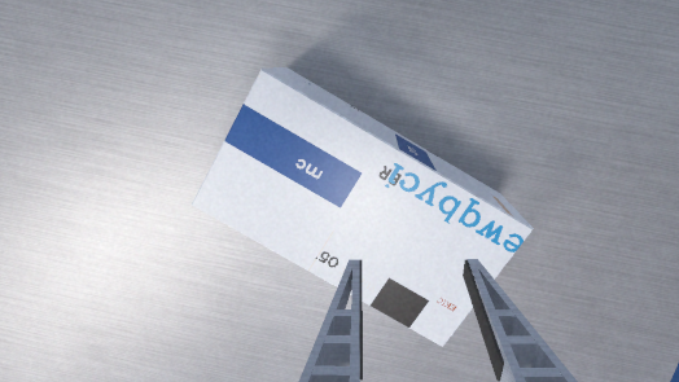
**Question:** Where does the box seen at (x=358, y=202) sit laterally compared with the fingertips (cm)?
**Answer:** 1.5 centimetres to the left

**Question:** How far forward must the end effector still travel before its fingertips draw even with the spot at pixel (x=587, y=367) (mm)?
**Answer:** 98 millimetres

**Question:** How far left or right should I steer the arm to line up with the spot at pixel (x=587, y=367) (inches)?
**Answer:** 5.8 inches to the right

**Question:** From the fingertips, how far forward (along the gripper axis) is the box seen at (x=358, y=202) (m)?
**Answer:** 0.084 metres

